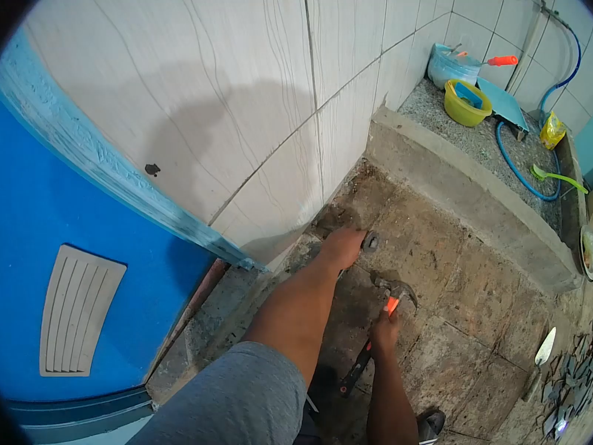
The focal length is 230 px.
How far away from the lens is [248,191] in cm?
30.5

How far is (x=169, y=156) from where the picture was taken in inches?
6.71

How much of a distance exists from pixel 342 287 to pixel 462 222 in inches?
18.00

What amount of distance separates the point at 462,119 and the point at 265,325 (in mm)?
948

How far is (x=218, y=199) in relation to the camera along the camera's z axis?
262mm

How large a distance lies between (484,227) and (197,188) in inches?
30.35

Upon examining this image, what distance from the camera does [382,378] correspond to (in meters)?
0.377

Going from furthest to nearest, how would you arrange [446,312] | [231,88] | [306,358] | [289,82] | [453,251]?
[453,251]
[446,312]
[289,82]
[306,358]
[231,88]

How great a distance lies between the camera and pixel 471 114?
1.955 ft

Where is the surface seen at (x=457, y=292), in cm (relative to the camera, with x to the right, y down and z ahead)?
(49.3, 21.6, 55.3)

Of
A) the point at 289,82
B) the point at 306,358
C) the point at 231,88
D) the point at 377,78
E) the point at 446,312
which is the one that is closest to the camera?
the point at 231,88

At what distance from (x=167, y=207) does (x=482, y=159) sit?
0.953 m

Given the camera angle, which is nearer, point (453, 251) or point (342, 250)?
point (342, 250)

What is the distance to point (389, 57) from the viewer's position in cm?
41.2

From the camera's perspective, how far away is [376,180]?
0.733 m

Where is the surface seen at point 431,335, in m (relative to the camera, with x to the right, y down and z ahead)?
(0.385, 0.330, 0.520)

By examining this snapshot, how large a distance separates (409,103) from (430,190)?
16.46 inches

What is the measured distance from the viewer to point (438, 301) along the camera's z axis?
555 mm

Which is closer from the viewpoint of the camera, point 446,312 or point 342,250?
point 342,250

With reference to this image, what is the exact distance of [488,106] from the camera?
2.010 feet

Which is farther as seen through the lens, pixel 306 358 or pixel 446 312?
pixel 446 312

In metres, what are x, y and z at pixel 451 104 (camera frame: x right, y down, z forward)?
(0.588, -0.460, 0.644)

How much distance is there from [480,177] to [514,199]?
0.413ft
